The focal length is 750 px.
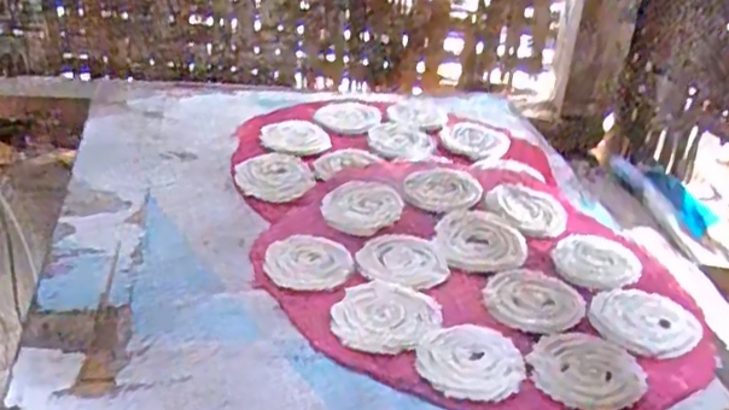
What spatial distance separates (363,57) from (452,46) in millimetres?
142

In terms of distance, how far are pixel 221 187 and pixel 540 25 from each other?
2.167 ft

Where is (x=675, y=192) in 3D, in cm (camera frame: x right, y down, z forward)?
(43.0, -1.8, 103.1)

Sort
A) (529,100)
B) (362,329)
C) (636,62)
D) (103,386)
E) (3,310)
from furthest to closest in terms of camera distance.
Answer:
(529,100) > (636,62) > (3,310) > (362,329) > (103,386)

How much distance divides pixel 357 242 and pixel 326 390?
18.0 cm

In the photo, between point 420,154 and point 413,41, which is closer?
point 420,154

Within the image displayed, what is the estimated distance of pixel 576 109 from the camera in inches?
44.74

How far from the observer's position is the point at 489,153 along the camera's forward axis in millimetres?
826

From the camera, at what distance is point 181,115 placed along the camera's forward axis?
0.859 m

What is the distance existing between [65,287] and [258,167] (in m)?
0.241

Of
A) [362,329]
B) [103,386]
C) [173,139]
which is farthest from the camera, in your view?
[173,139]

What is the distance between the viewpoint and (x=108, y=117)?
82.4 cm

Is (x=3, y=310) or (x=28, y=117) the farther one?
(x=28, y=117)

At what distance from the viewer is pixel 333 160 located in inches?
30.41

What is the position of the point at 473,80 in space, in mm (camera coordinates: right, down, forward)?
(178, -203, 1215)

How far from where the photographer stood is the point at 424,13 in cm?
116.8

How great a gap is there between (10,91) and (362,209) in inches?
26.56

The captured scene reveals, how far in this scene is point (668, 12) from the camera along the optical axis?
1032mm

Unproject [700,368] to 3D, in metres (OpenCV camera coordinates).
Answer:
(0.248, 0.121, 0.551)

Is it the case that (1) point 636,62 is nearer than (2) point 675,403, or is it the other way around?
(2) point 675,403

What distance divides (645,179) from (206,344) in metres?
0.762

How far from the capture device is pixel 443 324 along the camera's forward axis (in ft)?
1.855

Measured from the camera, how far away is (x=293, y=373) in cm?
51.1
